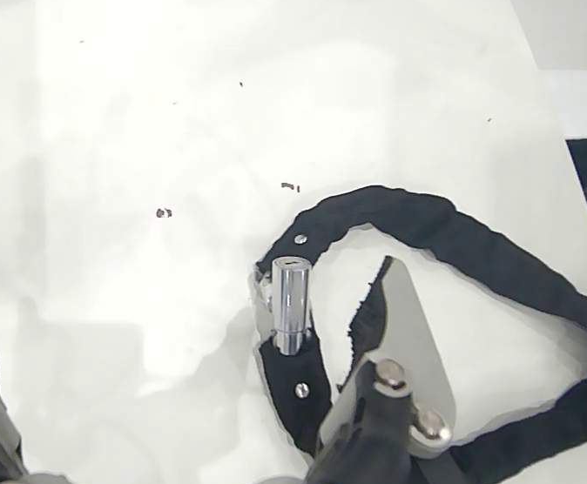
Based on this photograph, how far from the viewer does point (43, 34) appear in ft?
0.802

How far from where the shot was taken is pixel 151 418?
0.209 meters

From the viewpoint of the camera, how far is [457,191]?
12.16 inches

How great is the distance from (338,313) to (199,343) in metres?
0.083

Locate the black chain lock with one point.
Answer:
(554, 295)

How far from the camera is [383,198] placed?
0.264m

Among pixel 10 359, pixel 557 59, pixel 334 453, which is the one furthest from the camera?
pixel 557 59

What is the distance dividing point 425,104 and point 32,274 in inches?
11.17

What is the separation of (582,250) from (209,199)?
0.819 feet

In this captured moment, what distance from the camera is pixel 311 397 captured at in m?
0.220

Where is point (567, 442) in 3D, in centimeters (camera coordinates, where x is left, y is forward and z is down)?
(-14.8, 26.7, 11.0)

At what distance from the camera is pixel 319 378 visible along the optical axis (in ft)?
0.729

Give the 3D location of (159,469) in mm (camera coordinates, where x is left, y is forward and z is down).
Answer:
(66, 204, 118)

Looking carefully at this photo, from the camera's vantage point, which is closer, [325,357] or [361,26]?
[325,357]

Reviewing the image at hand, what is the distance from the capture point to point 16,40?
237 millimetres

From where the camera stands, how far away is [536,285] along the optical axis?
0.942 feet

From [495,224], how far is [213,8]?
0.239 m

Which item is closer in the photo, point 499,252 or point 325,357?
point 325,357
